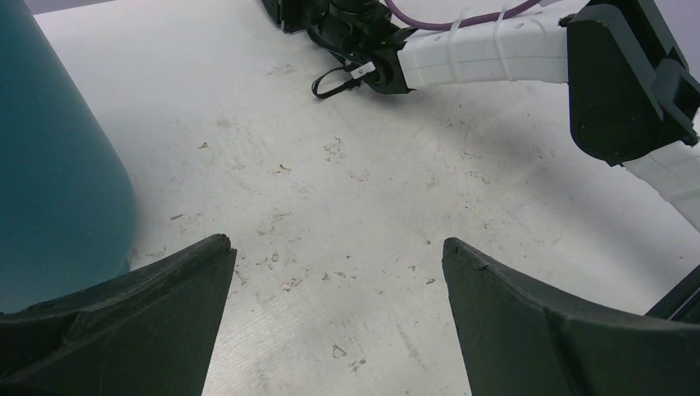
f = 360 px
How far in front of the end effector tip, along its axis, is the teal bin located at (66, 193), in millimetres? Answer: 59 millimetres
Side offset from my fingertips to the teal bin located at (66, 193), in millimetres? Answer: Left: 170 millimetres
